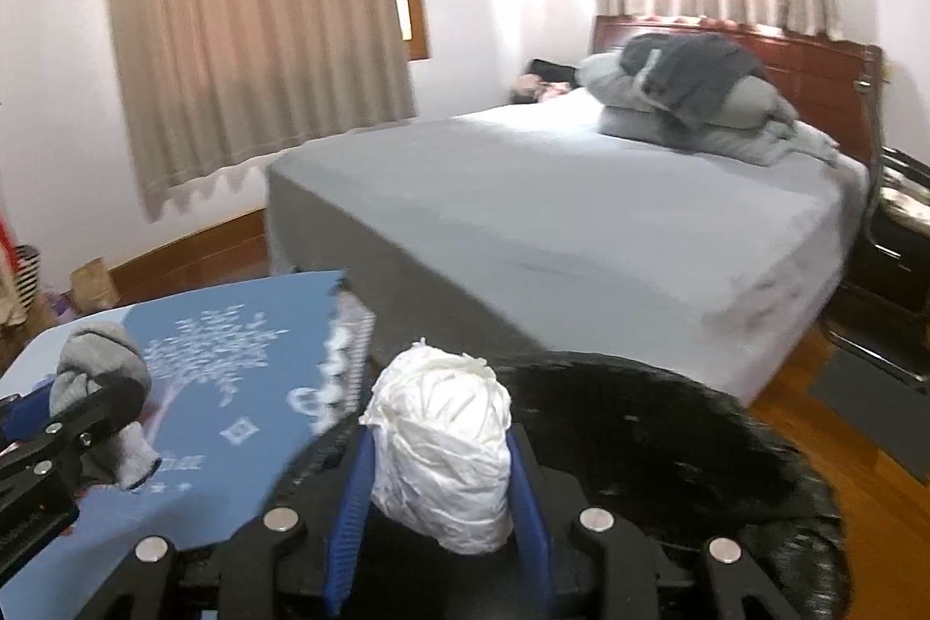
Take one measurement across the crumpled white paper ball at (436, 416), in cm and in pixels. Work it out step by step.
Physical span ~ 5.6 cm
Endpoints: (436, 348), (438, 543)
Apparent span = sqrt((438 - 436)**2 + (543 - 348)**2) = 195 px
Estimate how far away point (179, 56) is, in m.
1.467
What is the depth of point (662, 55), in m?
1.008
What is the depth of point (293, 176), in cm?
137.0
